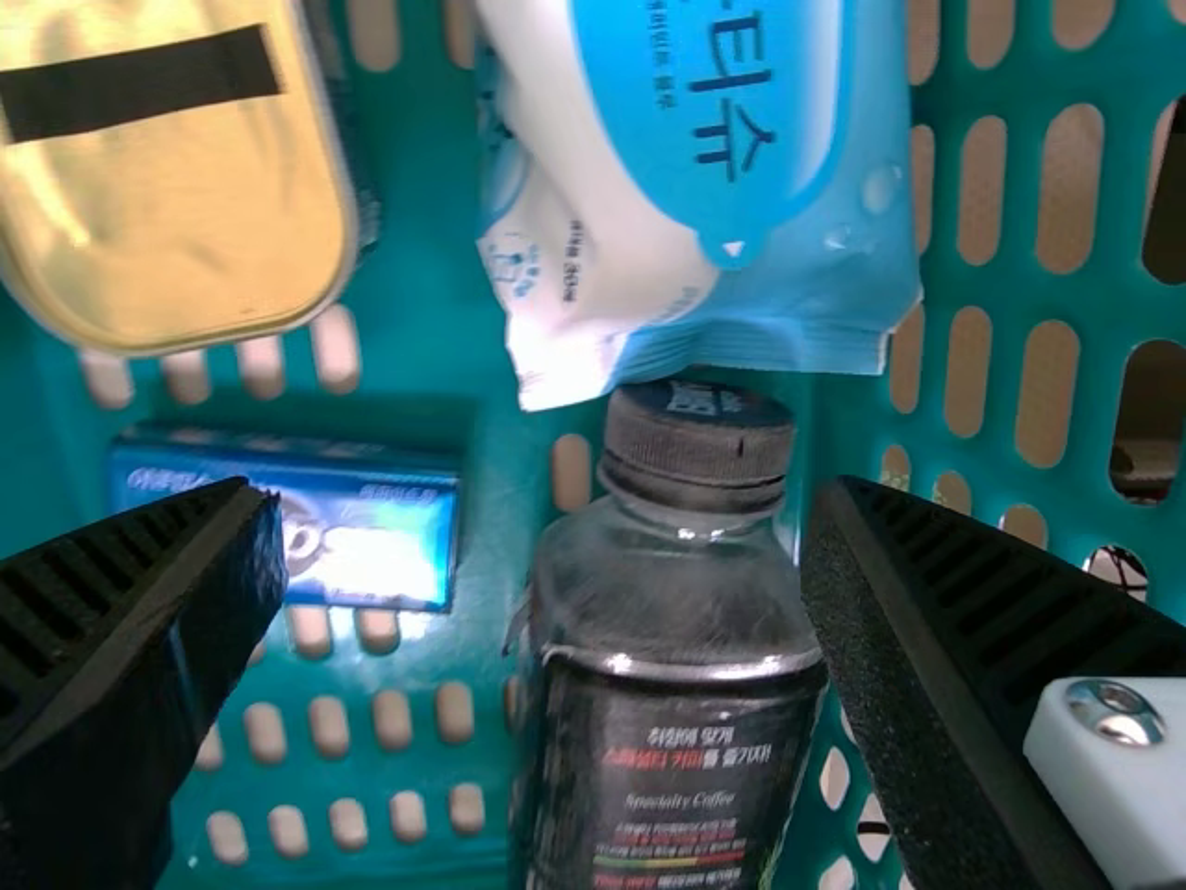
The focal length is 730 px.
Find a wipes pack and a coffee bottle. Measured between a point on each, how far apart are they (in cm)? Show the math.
Wipes pack: at (779, 288), depth ≈ 13.7 cm
Coffee bottle: at (671, 731), depth ≈ 14.0 cm
Offset in the image plane ≈ 8.8 cm
Depth offset = 14.0 − 13.7 = 0.3 cm
Distance = √(offset in the image plane² + depth offset²) = √(8.8² + 0.3²) = 8.8 cm
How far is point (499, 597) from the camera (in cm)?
20.2
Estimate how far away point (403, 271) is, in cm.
17.1
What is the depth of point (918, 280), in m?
0.141
